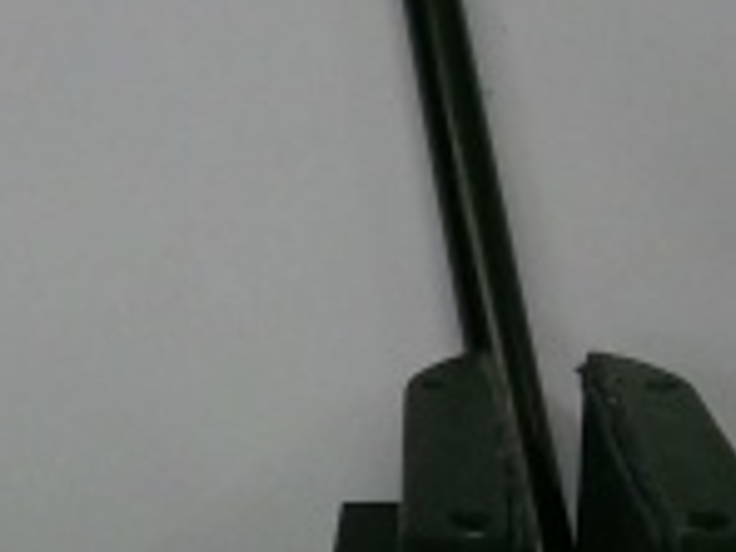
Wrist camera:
Operator: From this vantage point, how far off is the point at column 146, row 231?
Robot: 13.2 centimetres
Operator: Next: the point at column 678, row 539 or the thin black brush located at column 469, row 181, which is closer to the camera?
Robot: the point at column 678, row 539
Operator: Can you see whether the point at column 614, row 474 or the point at column 126, row 246 is farther from the camera?
Robot: the point at column 126, row 246
Operator: What's the distance to the point at column 42, row 206 from the camera position?
Robot: 13.6 centimetres
Operator: Camera distance of the point at column 460, row 246?
Robot: 12.3 centimetres
Operator: Estimate depth: the point at column 96, row 464.
Robot: 11.9 centimetres
Operator: How far would I have to move to get from the thin black brush located at column 469, row 181 to the point at column 126, row 246 in a straight line?
Robot: 4.1 centimetres
